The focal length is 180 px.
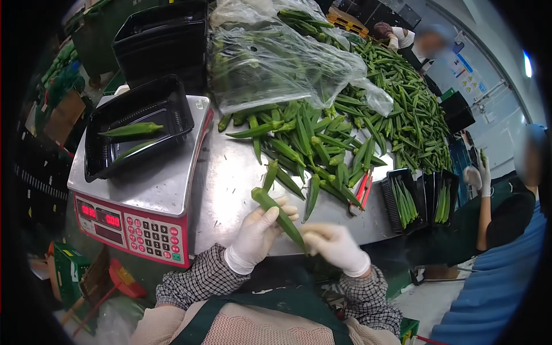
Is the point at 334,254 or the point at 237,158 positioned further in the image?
the point at 237,158

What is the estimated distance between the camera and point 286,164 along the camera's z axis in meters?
0.387

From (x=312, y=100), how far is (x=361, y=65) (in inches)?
9.18

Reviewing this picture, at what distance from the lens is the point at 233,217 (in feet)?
1.091

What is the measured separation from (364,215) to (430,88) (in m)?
1.140

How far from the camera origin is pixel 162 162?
22.6 cm

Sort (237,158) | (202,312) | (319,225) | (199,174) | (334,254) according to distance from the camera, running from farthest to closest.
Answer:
(237,158)
(199,174)
(319,225)
(334,254)
(202,312)

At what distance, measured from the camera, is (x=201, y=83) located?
1.138 feet

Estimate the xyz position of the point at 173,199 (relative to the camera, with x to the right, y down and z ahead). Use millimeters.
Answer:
(-155, 37, 215)

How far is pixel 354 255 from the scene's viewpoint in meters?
0.255

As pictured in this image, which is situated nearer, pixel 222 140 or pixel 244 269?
pixel 244 269

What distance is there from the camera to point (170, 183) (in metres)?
0.220

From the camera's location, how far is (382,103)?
1.605 feet

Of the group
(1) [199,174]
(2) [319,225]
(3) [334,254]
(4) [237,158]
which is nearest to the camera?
(3) [334,254]

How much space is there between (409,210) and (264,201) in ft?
1.510

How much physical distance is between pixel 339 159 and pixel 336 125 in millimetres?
136

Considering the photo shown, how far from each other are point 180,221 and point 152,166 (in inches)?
3.84

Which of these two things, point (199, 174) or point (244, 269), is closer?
point (244, 269)

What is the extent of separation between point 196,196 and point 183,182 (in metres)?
0.109

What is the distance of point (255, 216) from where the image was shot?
0.965ft

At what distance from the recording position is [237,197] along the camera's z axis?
34.6cm

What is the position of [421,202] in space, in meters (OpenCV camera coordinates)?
(0.502, 0.105, 0.485)

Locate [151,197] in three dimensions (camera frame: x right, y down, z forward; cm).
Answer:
(-19.0, 3.4, 20.3)
